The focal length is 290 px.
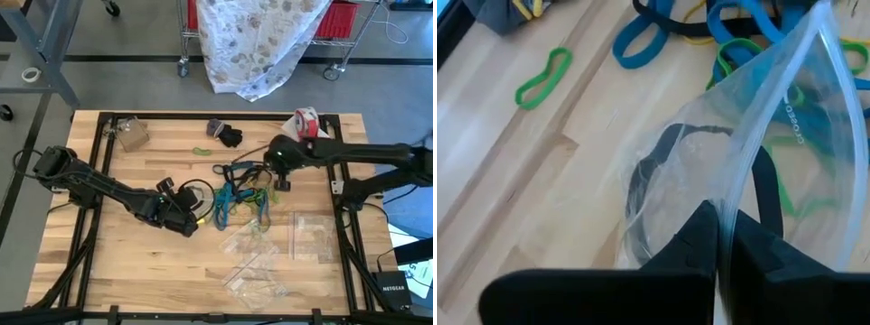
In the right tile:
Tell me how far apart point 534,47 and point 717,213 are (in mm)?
304

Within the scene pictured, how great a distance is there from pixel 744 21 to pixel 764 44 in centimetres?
2.4

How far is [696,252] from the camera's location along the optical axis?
6.6 cm

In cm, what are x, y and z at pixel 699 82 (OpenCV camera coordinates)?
(3.9, -6.6, 24.0)

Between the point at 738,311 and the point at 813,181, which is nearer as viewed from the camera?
the point at 738,311

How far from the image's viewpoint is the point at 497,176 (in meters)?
0.288

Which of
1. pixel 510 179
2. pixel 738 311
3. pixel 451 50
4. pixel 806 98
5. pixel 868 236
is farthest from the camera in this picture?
pixel 451 50

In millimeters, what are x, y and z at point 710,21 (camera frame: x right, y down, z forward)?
(44, -107, 218)

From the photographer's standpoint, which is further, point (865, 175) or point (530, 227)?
point (530, 227)

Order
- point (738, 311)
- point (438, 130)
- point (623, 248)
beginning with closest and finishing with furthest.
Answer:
point (738, 311) → point (623, 248) → point (438, 130)

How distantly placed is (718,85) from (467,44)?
309 mm

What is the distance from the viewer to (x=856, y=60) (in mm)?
199

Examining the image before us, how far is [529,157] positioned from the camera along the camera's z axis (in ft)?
0.920

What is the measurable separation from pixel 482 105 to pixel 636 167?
19.5 centimetres

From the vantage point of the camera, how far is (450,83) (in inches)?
13.80

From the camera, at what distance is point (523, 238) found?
25.8cm

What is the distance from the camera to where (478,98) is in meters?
0.327

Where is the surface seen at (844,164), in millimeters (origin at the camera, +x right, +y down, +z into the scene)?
(127, 1, 182)

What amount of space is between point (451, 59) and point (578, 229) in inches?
10.76

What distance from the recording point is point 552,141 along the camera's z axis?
27.6 cm

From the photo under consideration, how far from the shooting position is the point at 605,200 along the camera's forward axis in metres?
0.241

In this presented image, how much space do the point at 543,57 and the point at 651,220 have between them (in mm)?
208
